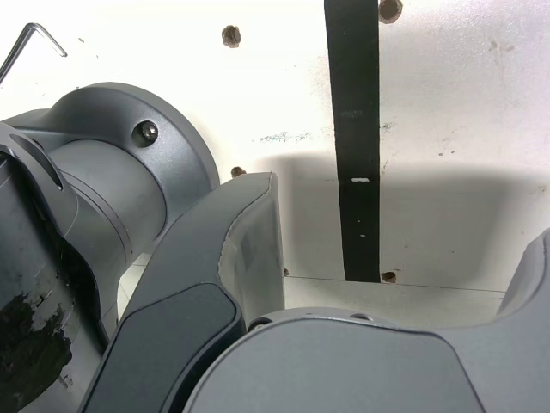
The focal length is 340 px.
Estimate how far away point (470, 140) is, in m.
0.14
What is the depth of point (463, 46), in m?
0.12
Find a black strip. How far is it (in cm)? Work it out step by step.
Position in the image: (357, 138)
Edges: (334, 141), (379, 141)
Size in pixels = 379 − 334 = 45 px
True size ≈ 2.0 cm
Distance from the camera = focal length × true size ÷ size in pixels = 340 × 2.0 ÷ 45 = 15.1 cm
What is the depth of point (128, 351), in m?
0.06
